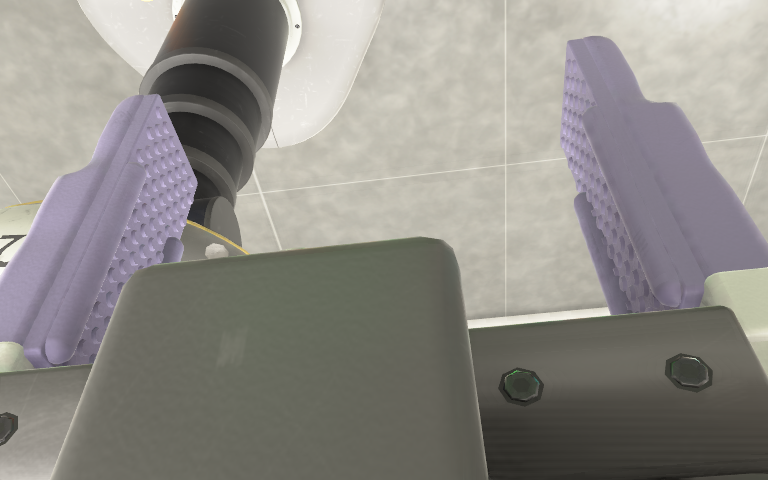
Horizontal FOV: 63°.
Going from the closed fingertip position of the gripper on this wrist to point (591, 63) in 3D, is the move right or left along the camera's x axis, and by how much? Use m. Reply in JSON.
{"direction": "right", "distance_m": 0.048}

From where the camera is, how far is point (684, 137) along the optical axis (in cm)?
11.0

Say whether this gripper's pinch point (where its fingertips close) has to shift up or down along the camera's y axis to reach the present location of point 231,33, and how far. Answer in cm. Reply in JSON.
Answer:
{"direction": "up", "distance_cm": 22.8}

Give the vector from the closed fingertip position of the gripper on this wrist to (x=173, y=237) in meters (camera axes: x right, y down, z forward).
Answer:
(-0.045, 0.030, -0.009)

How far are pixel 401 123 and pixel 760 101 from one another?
0.80 meters

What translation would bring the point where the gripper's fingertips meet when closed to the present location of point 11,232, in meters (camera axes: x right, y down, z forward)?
(-0.223, 0.026, 0.230)

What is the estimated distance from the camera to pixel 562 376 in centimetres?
6.9

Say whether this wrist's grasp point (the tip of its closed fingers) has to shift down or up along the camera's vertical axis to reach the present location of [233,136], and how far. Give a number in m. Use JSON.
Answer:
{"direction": "up", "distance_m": 0.086}

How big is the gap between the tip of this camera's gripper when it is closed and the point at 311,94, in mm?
950

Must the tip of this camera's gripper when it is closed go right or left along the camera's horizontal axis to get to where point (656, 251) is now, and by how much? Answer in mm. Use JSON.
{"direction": "right", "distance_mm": 45}

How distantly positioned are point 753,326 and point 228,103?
0.69 meters

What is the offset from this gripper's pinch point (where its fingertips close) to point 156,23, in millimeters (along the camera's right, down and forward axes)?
(-350, -307, 826)

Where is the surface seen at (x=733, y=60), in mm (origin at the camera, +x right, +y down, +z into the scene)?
(734, -377, 1323)

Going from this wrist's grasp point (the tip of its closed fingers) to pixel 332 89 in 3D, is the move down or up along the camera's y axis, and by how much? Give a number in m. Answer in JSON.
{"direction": "up", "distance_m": 0.224}

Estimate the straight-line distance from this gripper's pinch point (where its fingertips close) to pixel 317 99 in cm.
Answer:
95.4

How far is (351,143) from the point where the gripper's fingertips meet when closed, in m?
1.32

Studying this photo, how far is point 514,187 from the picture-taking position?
5.105ft

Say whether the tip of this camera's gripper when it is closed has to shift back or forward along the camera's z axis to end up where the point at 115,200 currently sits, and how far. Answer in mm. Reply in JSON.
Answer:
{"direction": "back", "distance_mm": 34}

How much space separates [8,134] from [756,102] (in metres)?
1.68

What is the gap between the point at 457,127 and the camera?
143.1 cm
